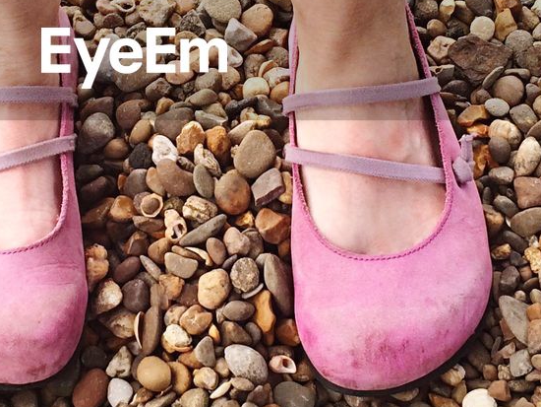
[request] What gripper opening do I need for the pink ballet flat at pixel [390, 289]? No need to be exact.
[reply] Around 10 centimetres.
